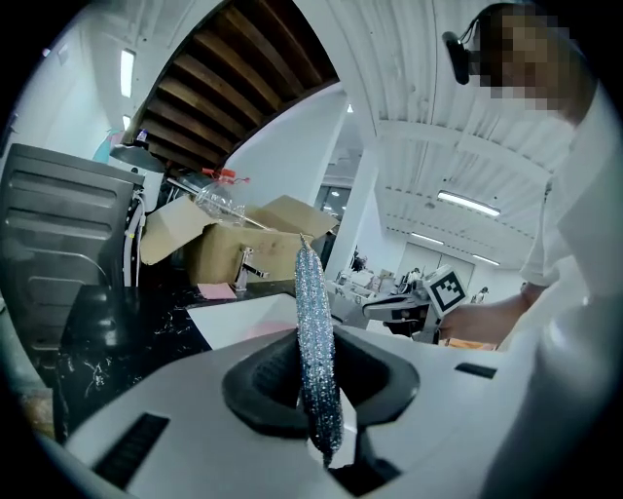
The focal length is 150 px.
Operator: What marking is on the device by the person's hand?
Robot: It has a black and white square marker, like a QR-style tag.
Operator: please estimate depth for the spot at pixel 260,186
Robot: 1.446 m.
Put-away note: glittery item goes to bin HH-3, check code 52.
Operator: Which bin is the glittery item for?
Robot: The glittery item goes to bin HH-3.
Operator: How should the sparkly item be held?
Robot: Gently, around its middle
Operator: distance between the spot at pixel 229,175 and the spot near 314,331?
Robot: 0.721 m.
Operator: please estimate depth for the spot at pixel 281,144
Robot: 1.384 m.
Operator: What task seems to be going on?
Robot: Picking up a glittery, pen-like item
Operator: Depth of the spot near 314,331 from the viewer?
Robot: 0.083 m.
